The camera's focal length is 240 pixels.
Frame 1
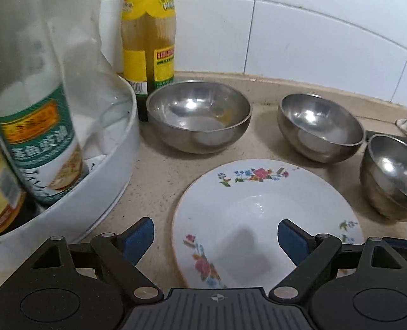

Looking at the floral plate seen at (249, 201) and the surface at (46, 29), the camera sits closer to the surface at (46, 29).
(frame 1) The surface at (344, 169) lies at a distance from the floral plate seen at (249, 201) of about 6.1 inches.
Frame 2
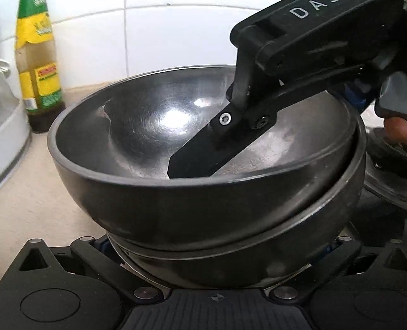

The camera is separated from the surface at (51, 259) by 2.8 inches.
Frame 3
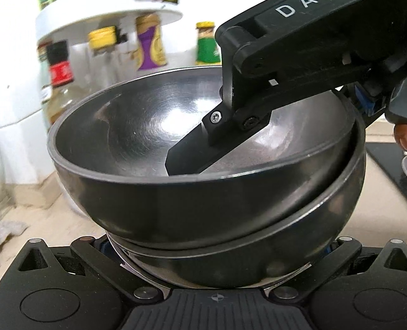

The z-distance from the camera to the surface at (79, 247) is 3.3 inches.
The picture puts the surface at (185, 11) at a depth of 19.8 inches.
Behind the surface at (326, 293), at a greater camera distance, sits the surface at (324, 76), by 1.3 inches.
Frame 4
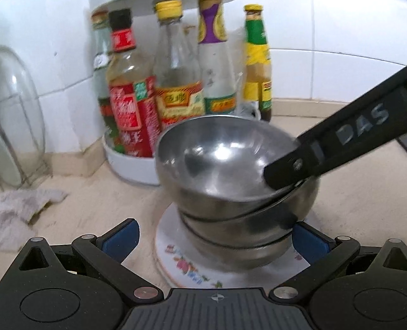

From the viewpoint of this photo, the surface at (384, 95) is 3.1 inches away.
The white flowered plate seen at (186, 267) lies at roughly 8.5 inches from the camera.
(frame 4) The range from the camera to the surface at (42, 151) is 15.5 inches.
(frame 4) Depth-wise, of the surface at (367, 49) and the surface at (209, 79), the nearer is the surface at (209, 79).
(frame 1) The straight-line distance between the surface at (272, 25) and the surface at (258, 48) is 1.7 inches.
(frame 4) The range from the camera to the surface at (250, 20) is 16.1 inches.
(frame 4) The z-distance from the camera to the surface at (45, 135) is 16.0 inches.
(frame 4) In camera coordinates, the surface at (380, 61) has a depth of 17.0 inches.
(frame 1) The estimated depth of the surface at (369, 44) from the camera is 11.7 inches.
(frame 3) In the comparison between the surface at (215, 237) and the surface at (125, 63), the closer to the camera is the surface at (215, 237).
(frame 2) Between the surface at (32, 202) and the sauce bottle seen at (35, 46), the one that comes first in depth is the surface at (32, 202).
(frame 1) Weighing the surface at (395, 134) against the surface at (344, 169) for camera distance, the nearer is the surface at (344, 169).
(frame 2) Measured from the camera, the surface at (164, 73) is 6.5 inches away.
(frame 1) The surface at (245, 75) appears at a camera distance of 14.0 inches.
